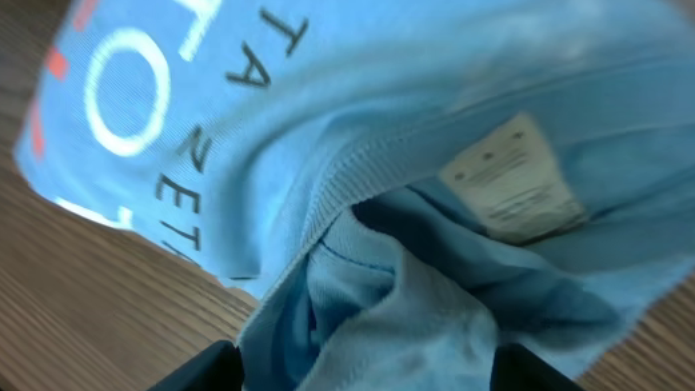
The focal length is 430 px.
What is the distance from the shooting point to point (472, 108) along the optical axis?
0.135 meters

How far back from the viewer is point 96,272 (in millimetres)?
246

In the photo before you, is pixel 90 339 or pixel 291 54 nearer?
pixel 291 54

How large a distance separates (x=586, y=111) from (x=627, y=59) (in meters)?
0.020

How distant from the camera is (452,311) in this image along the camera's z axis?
0.132 metres

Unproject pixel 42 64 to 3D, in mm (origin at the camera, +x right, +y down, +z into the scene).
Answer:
(-159, -68, 233)

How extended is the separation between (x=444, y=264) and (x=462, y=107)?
0.175 ft

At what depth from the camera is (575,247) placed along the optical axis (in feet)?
0.446

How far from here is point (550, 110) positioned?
0.131 m

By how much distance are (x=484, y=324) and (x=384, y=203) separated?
51 mm

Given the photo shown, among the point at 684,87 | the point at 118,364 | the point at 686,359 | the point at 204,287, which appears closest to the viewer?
the point at 684,87

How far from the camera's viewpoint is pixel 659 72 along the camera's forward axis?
12.7 cm

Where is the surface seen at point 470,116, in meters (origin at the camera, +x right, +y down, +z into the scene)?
(0.039, -0.025, 0.134)

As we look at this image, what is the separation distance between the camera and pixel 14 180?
25.6 cm

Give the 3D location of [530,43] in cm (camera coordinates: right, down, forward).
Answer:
(5.6, -4.6, 13.0)

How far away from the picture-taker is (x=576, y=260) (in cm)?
13.5

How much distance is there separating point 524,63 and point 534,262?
6.3 centimetres

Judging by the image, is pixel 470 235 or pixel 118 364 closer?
pixel 470 235

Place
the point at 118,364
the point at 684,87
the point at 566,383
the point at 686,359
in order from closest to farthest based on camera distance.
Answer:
the point at 566,383, the point at 684,87, the point at 686,359, the point at 118,364

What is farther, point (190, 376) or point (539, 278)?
point (539, 278)

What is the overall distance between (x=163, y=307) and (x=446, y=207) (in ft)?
0.550

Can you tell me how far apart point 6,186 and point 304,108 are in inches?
8.55

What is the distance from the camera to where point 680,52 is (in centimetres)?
12.8
